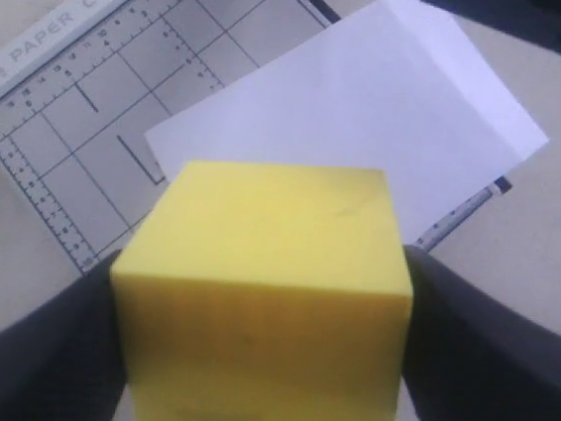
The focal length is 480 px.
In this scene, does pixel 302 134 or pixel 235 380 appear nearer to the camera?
pixel 235 380

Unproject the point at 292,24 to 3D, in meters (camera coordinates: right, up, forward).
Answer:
(0.007, 0.099, 0.252)

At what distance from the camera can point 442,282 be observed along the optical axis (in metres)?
0.097

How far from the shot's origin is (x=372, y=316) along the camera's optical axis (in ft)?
0.323

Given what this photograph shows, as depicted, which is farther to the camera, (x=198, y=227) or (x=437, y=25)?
(x=437, y=25)

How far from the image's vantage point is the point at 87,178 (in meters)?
0.240

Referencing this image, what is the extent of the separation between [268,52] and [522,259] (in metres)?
0.172

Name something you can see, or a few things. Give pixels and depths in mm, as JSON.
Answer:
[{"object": "cube", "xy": [266, 263], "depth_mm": 102}, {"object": "paper", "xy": [365, 106], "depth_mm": 241}]

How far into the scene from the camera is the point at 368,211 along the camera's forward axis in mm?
123

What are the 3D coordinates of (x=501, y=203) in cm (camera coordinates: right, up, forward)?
(11.9, 0.4, 26.6)

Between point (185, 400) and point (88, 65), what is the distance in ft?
0.670

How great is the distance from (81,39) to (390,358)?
0.238 m

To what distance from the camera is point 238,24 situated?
0.254 m

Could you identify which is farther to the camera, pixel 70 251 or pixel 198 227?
pixel 70 251

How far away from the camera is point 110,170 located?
0.789 ft

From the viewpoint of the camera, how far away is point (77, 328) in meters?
0.085

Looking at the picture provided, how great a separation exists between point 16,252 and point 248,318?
0.222 meters

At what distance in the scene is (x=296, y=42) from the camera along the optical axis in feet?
0.821
